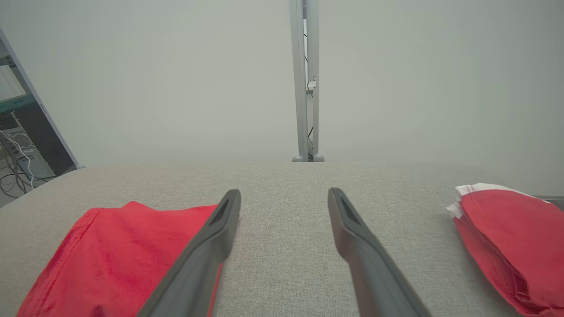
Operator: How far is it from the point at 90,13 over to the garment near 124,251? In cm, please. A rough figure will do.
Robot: approx 82 cm
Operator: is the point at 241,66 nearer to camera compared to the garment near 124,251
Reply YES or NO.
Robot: NO
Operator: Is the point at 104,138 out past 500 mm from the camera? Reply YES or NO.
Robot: YES
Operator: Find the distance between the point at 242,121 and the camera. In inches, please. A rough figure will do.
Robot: Estimated at 30 in.
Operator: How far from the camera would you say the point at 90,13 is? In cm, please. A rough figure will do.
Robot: I'd say 64 cm.
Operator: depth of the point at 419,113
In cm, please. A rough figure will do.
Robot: Around 67 cm.
